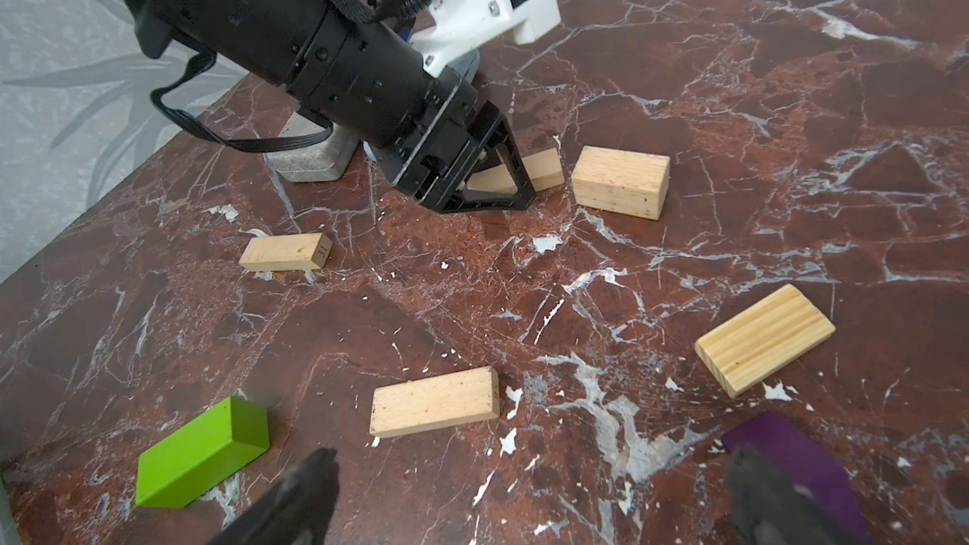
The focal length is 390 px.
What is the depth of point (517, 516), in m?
0.201
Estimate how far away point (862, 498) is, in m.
0.172
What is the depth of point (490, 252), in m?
0.291
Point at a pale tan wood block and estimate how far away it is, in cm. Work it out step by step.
Location: (618, 178)
Endpoints: (573, 170), (666, 189)
Size in the image = sqrt((666 - 573)^2 + (189 - 170)^2) = 95 px
Actual size: about 6.2 cm
Distance = focal length * actual size / size in the image = 390 * 6.2 / 95 = 25.5 cm
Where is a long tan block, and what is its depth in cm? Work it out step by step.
Location: (781, 326)
Endpoints: (711, 371), (814, 306)
Size in the image = sqrt((814 - 711)^2 + (371 - 306)^2) = 122 px
Actual size: about 6.3 cm
Distance = focal length * actual size / size in the image = 390 * 6.3 / 122 = 20.1 cm
